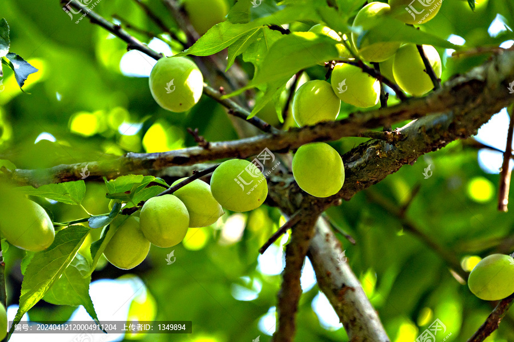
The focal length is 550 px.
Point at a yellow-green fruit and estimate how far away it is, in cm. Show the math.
Pixel: (239, 185)
Endpoints: (212, 172), (265, 198)
Apparent size = sqrt((265 - 212)^2 + (198 - 172)^2) = 59 px
Physical size ≈ 3.6 cm
Depth = focal length * physical size / apparent size = 550 * 3.6 / 59 = 33.6 cm
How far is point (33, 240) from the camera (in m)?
0.327
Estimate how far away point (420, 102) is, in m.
0.229
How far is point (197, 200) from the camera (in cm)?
35.5
